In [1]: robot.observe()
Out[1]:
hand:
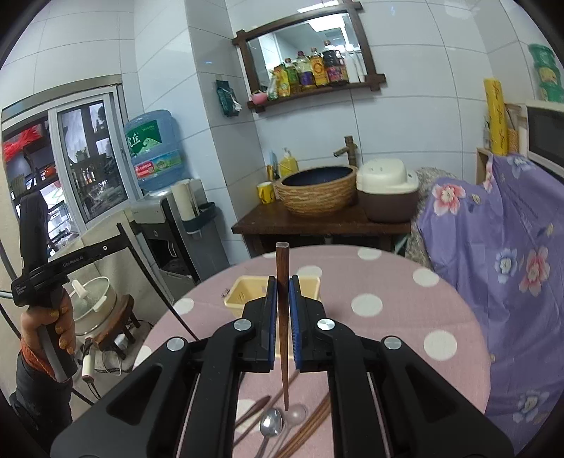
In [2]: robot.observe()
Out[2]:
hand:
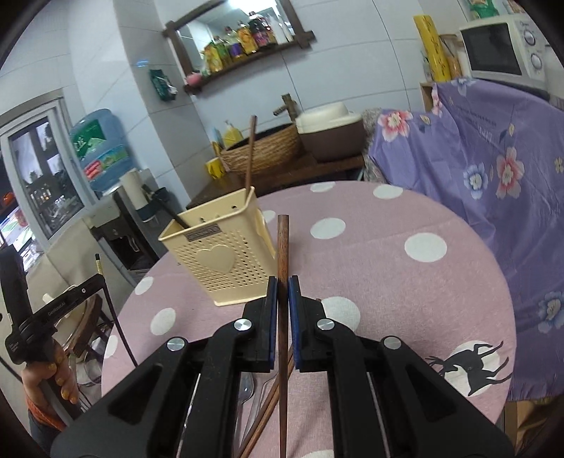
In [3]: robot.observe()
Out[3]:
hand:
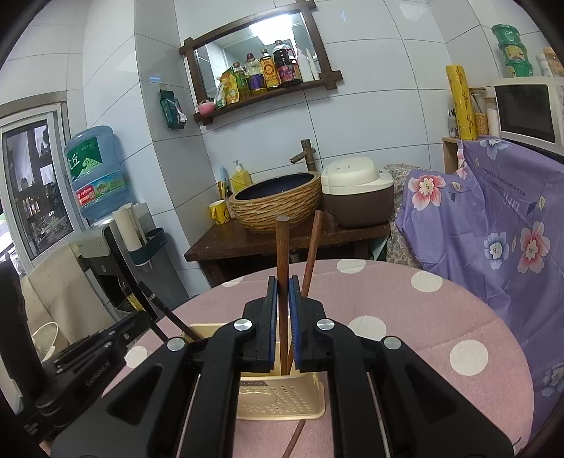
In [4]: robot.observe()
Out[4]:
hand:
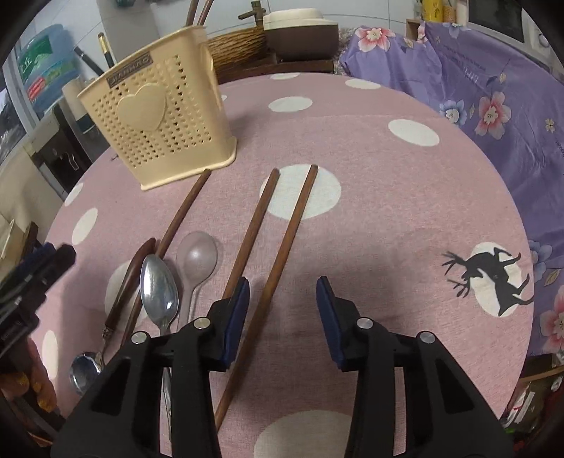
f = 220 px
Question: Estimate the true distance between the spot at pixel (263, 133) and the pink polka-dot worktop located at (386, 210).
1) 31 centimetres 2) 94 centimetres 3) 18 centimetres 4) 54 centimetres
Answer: 3)

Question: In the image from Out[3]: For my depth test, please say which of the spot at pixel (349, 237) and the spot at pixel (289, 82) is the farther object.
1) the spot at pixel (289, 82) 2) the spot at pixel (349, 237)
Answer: 1)

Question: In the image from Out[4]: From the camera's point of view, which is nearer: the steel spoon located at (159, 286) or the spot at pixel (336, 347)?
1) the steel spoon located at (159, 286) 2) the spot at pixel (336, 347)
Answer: 2)

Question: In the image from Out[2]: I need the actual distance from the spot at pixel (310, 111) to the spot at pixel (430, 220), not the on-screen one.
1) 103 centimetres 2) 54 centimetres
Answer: 2)

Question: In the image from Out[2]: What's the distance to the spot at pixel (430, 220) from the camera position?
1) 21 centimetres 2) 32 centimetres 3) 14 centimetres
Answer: 2)

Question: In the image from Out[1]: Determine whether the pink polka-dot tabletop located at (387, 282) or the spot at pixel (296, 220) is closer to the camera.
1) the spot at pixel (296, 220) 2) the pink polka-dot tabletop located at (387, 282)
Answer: 2)

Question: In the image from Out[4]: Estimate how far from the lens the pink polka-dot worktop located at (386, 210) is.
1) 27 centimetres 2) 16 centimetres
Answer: 2)

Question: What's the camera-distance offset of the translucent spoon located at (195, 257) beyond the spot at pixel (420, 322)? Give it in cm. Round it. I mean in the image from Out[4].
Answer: 4 centimetres

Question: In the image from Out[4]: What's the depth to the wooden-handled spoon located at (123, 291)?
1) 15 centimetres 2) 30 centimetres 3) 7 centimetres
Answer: 1)

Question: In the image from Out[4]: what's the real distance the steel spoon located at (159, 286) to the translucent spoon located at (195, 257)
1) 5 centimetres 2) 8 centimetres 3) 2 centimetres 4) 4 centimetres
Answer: 4)

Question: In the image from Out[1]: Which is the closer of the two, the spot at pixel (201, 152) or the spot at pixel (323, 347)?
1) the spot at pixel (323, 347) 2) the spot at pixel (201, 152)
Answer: 1)

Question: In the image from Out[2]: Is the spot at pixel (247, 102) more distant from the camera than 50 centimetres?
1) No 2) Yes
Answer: 2)

